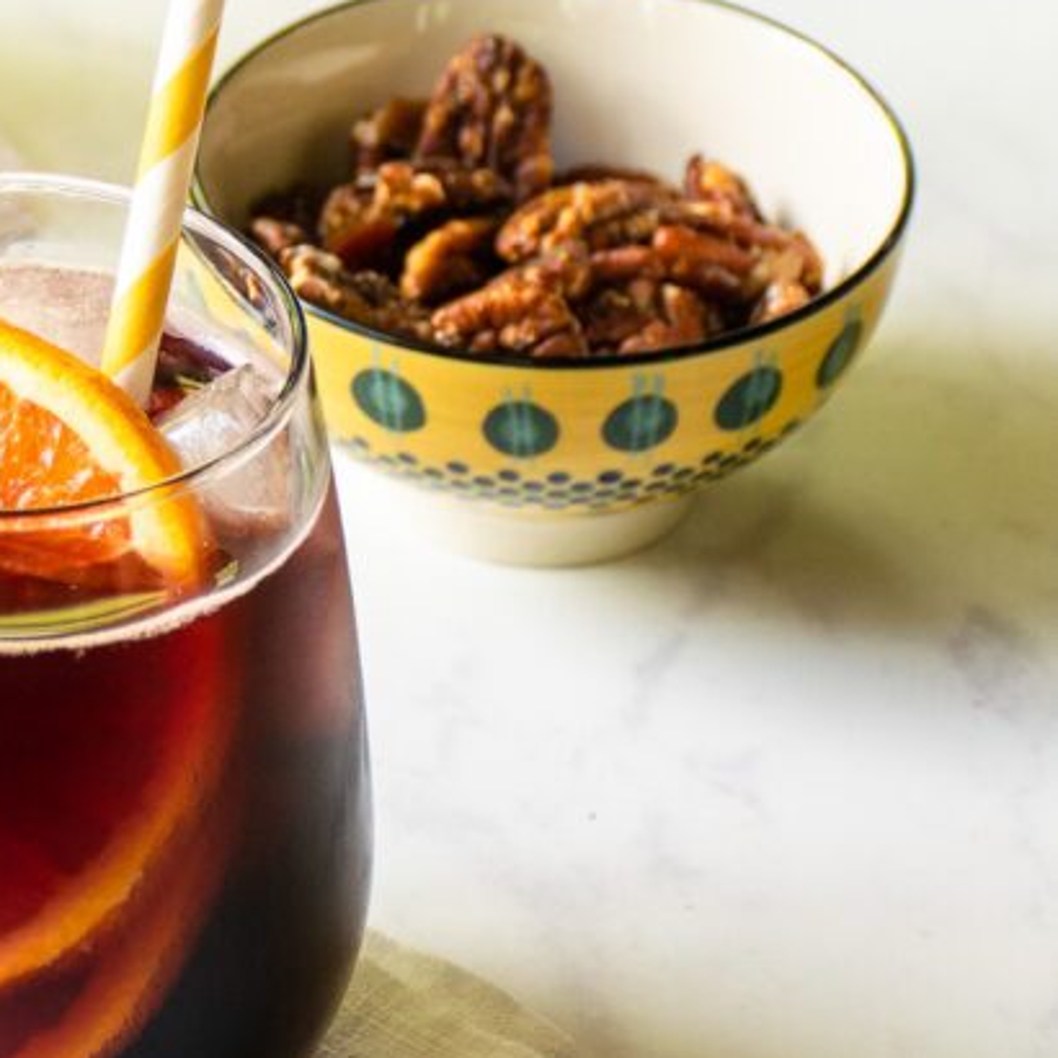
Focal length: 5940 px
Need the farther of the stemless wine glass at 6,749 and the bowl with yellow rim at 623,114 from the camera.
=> The bowl with yellow rim is deeper.
